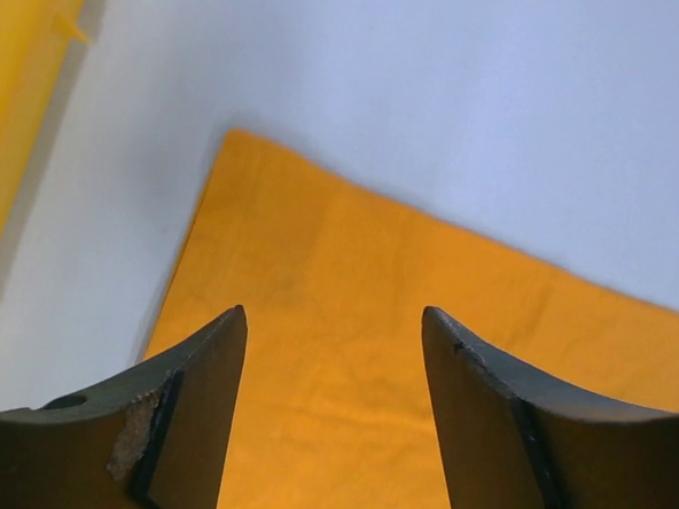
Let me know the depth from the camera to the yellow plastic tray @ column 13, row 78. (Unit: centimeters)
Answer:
That's 14.1 cm.
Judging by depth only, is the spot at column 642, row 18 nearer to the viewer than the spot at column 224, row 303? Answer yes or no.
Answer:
no
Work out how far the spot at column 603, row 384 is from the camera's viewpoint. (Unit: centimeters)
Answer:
Estimated at 25.6 cm.
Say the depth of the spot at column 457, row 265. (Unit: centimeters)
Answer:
The camera is 23.2 cm from the spot at column 457, row 265.
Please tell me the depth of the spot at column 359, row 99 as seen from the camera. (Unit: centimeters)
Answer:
Approximately 21.3 cm.
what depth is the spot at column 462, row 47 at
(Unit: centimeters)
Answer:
22.2 cm.
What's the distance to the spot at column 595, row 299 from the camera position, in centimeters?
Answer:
25.1 cm.
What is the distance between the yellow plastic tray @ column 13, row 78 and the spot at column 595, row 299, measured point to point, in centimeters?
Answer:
About 28.6 cm.
